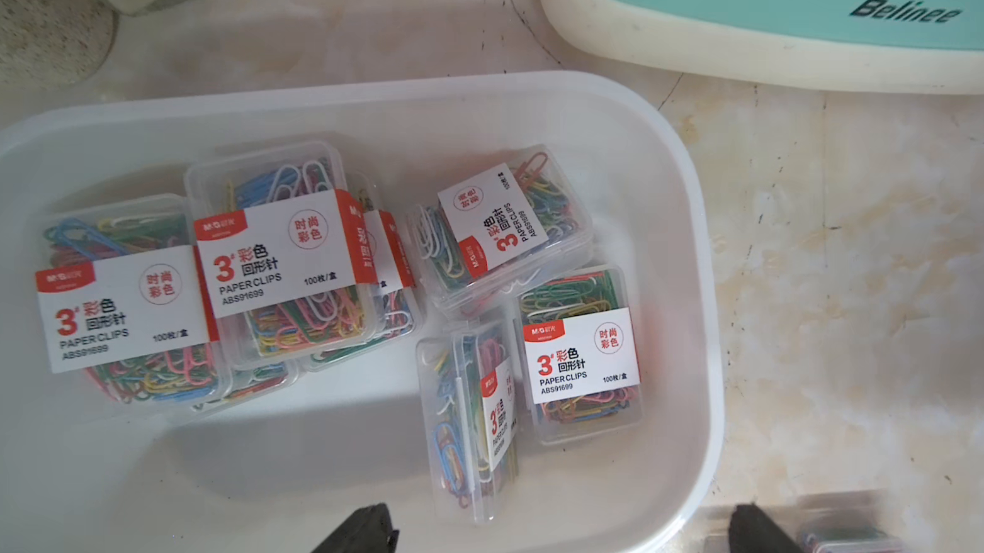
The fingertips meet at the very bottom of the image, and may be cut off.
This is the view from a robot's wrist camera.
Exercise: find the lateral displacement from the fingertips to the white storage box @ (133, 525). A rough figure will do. 161 millimeters left
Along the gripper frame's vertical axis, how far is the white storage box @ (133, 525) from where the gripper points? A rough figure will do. 60 millimeters down
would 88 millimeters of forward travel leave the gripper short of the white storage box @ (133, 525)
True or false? false
